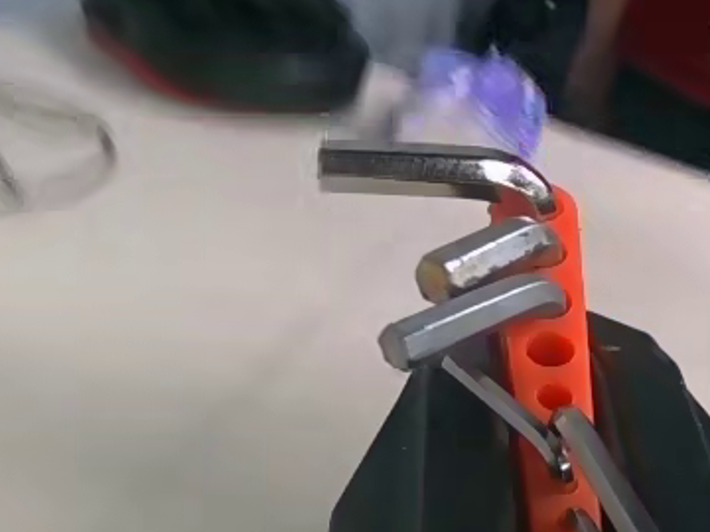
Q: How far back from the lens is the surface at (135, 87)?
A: 0.618 metres
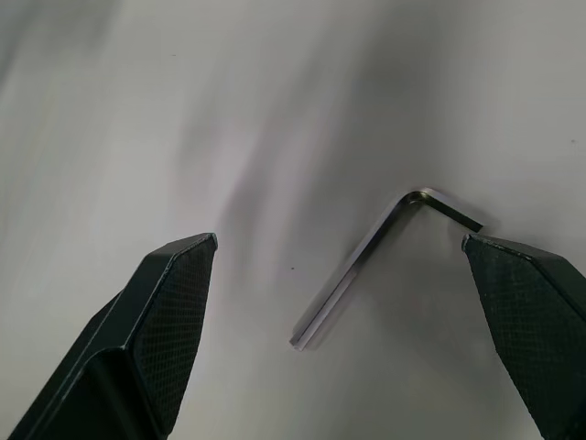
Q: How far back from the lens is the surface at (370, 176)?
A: 0.122 metres
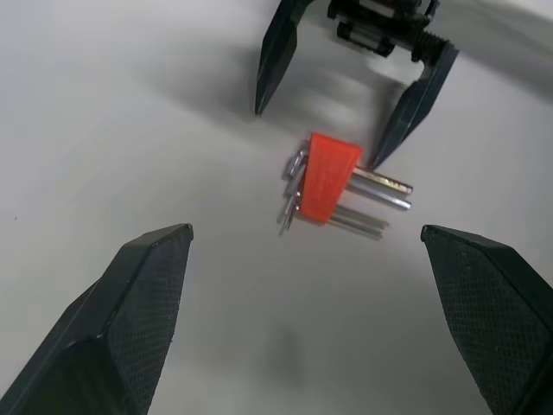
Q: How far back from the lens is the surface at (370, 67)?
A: 0.225 metres
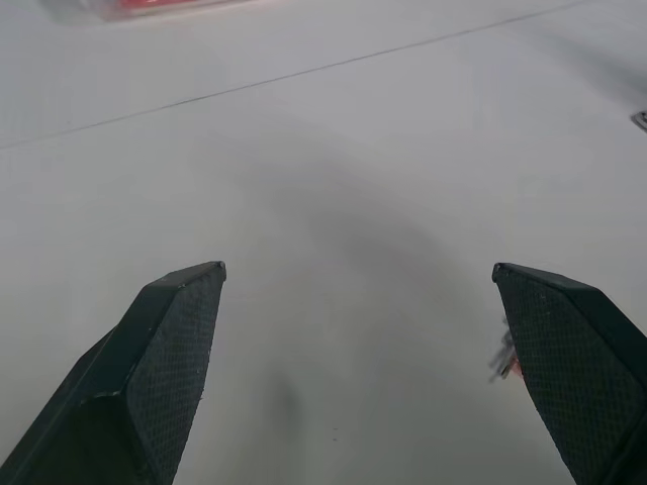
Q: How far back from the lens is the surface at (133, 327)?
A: 0.065 metres
